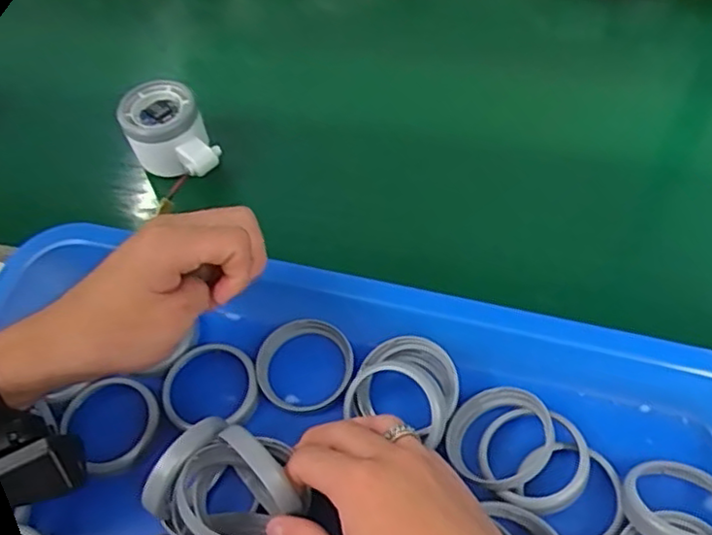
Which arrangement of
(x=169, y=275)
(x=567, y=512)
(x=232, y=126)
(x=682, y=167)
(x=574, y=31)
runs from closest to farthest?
(x=169, y=275) < (x=567, y=512) < (x=232, y=126) < (x=574, y=31) < (x=682, y=167)

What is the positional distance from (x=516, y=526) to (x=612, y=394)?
98 mm

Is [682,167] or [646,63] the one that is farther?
[682,167]

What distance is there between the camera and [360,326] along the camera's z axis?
417 mm

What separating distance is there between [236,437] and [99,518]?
12.1 centimetres

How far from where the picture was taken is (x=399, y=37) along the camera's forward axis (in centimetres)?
82.0

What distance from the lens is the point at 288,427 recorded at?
0.399 metres

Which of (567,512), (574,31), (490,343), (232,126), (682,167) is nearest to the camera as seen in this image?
(567,512)

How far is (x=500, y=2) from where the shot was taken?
2.293ft

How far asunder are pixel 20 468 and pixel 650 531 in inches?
12.42

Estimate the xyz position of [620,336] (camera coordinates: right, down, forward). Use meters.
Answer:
(0.151, 0.039, 0.383)

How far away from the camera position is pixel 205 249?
0.323m

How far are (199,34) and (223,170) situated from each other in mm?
333

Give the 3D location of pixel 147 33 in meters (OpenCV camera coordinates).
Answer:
(-0.254, -0.286, 0.829)

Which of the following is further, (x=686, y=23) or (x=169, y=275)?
(x=686, y=23)

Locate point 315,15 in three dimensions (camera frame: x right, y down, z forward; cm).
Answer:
(-4.5, -28.5, 76.3)

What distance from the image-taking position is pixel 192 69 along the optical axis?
88.7cm

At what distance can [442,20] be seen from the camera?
760 mm

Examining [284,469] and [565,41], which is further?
[565,41]

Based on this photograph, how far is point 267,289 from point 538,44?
1.644 feet

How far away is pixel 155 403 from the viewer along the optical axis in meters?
0.403

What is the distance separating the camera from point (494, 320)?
1.279 feet

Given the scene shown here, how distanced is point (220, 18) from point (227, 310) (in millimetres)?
458
